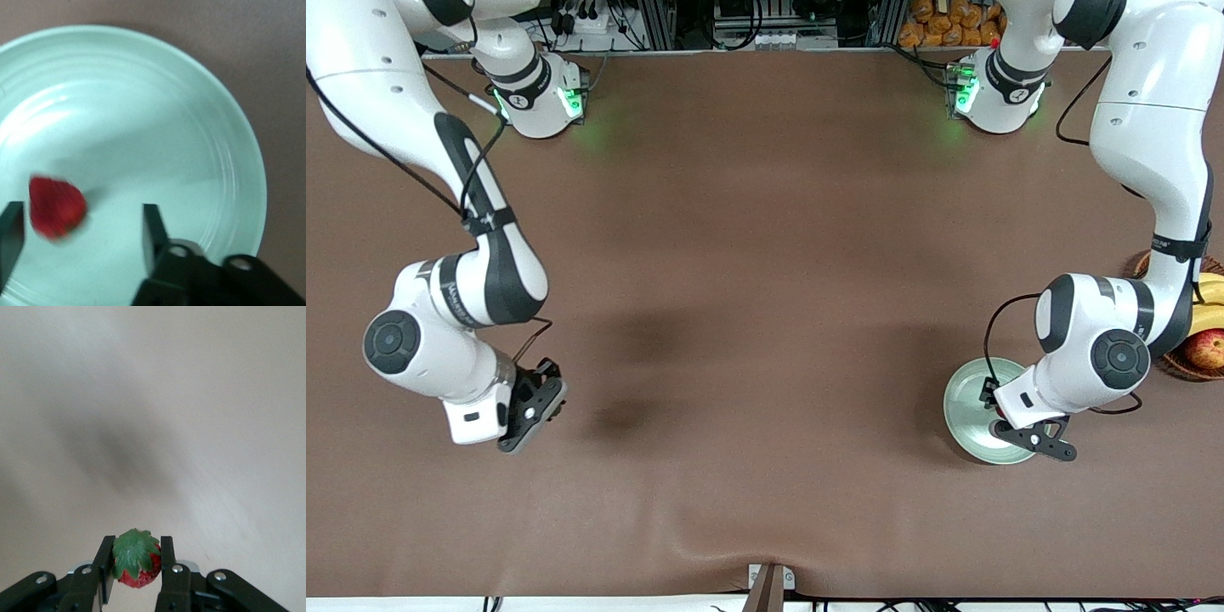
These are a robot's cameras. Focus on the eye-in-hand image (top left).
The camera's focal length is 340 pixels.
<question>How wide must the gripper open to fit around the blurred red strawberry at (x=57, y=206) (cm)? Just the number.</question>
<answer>3.1</answer>
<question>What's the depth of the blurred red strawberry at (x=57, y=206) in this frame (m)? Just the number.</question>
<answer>0.173</answer>
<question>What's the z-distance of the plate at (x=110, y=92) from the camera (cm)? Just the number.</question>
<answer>19.7</answer>
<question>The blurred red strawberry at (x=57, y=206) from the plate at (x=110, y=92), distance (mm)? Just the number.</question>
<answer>71</answer>
